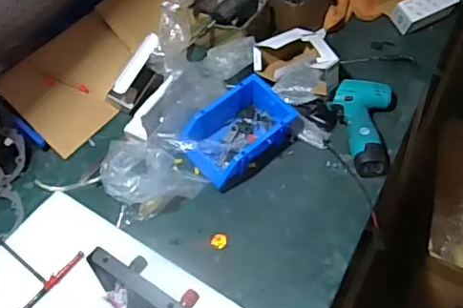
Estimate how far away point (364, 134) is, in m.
0.941
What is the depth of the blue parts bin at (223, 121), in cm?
94.1
